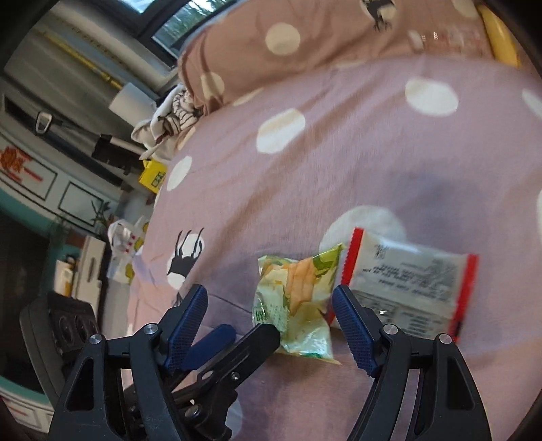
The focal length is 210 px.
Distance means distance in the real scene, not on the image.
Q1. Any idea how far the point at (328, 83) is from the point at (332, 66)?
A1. 6.6 centimeters

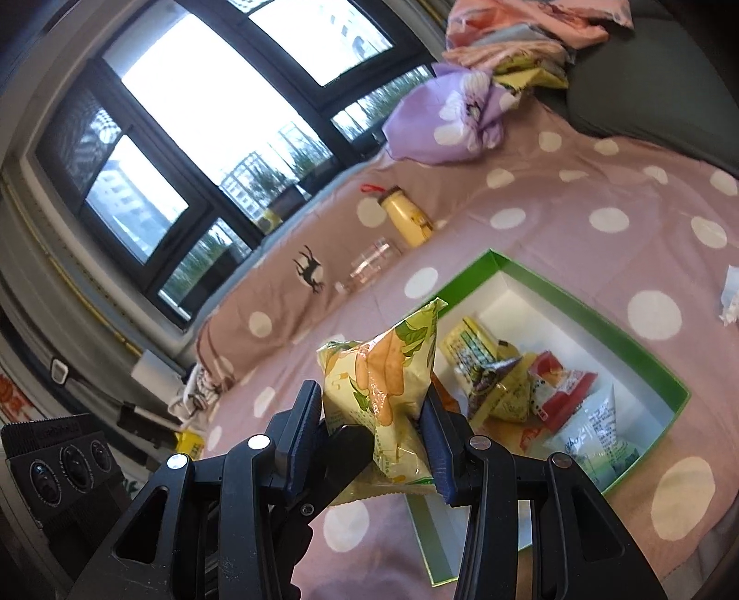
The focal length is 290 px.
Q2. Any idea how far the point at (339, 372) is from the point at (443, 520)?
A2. 20.4 centimeters

